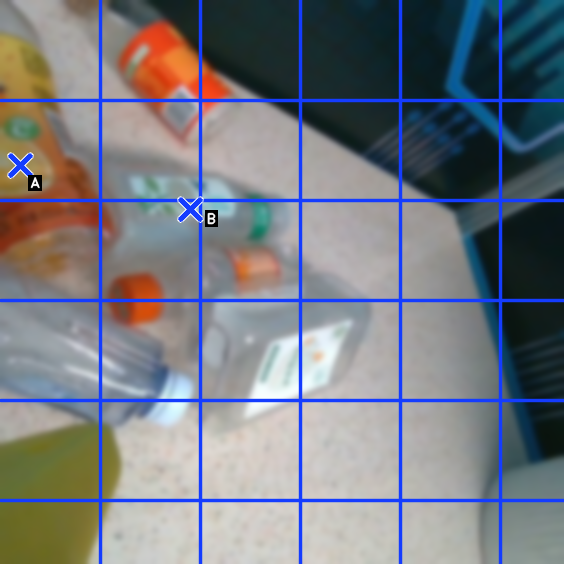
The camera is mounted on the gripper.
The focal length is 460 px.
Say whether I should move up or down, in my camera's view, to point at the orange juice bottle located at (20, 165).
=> Up
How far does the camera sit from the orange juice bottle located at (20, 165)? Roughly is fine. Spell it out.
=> Twenty-three centimetres
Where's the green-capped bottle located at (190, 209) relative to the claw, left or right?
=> Left
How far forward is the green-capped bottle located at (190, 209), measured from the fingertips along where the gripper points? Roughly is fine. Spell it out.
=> Twenty-two centimetres
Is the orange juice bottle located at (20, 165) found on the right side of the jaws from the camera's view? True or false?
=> False
